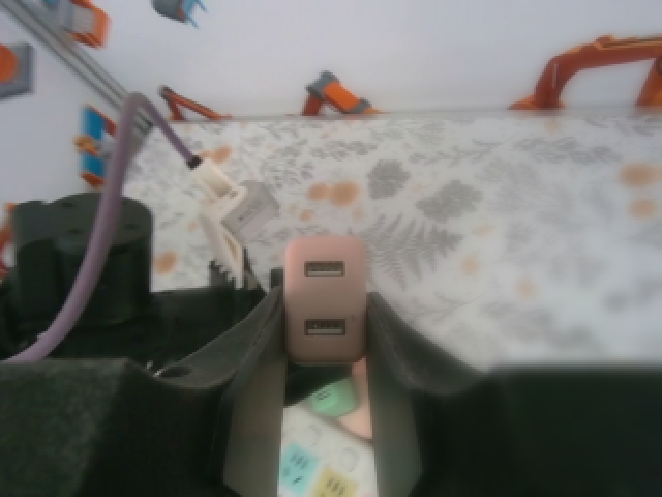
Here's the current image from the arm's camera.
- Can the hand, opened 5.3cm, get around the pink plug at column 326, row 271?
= yep
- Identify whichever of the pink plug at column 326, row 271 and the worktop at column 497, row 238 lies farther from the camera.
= worktop
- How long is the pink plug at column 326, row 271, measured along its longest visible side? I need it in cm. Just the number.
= 3.9
